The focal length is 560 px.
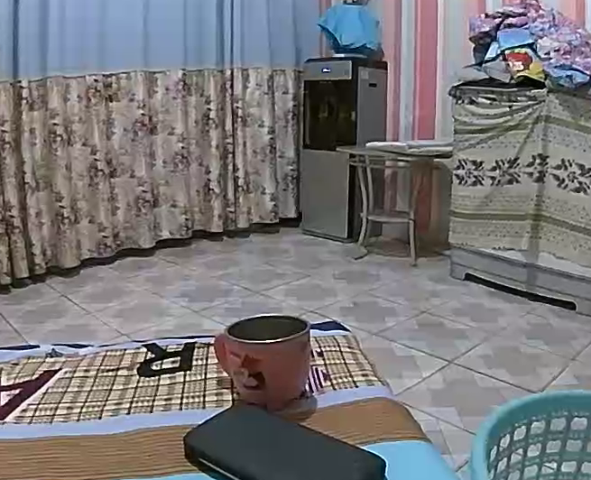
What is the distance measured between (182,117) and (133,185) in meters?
0.45

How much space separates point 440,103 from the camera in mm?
2881

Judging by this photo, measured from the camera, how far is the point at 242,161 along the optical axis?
3.16 m

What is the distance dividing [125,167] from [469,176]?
1.66 meters

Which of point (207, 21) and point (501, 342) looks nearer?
point (501, 342)

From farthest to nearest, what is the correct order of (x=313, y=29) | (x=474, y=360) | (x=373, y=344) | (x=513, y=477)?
(x=313, y=29) → (x=373, y=344) → (x=474, y=360) → (x=513, y=477)

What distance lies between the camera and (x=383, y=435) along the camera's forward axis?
0.45 m

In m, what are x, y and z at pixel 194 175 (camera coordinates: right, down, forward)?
(-0.549, -0.360, 3.004)

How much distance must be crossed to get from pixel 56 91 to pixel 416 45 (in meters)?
1.88

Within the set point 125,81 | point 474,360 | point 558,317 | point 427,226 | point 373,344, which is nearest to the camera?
point 474,360

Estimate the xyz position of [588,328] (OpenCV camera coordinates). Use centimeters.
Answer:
(110.2, 30.3, 187.0)

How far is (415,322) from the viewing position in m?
1.96

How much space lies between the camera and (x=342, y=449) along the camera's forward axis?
15.84 inches

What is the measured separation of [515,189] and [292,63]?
1666mm

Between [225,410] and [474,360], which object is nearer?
[225,410]

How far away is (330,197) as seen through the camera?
3.15 metres

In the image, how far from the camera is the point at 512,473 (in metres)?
0.45

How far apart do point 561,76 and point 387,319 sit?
1.14 meters

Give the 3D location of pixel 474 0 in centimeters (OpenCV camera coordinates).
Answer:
(89.7, -128.6, 262.3)

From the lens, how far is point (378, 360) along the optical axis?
166.5 centimetres

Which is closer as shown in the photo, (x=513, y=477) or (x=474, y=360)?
(x=513, y=477)

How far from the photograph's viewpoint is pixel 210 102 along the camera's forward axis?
2973 millimetres

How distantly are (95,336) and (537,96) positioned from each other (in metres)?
1.89
